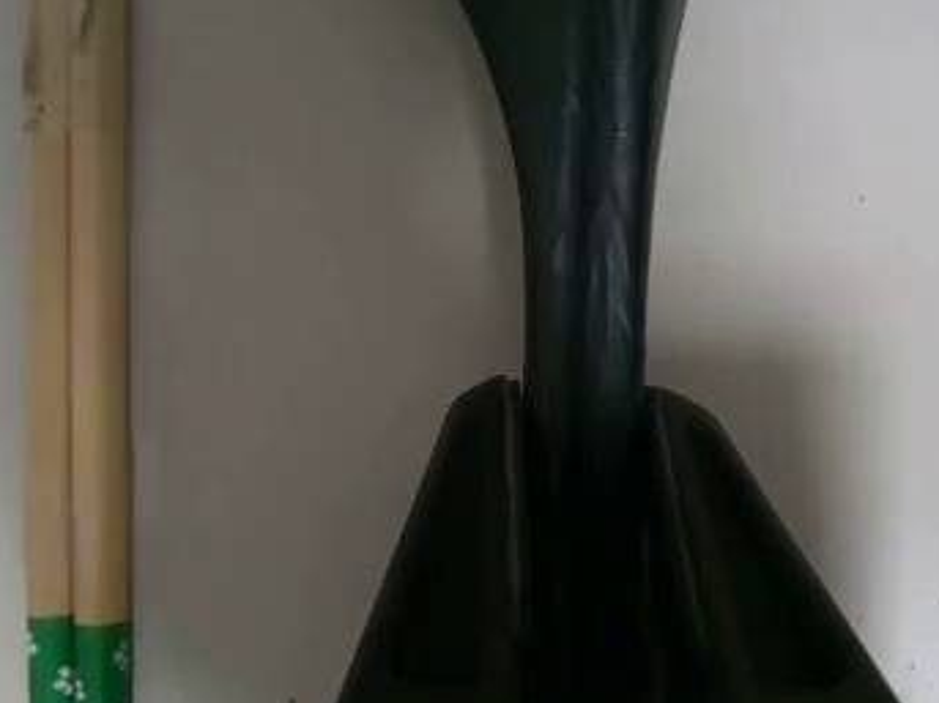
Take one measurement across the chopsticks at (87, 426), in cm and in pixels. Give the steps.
Real size ≈ 1.2 cm
Endpoints: (32, 426), (131, 426)
Apparent size = 131 - 32 = 99 px
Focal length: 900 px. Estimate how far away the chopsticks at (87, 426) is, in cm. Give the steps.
Distance = focal length · real size / apparent size = 900 · 1.2 / 99 = 10.9 cm
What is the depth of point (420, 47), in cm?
11.9
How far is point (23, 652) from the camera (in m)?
0.122
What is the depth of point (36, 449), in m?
0.116
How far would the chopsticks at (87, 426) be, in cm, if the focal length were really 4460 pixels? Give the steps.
Distance = focal length · real size / apparent size = 4460 · 1.2 / 99 = 54.1 cm
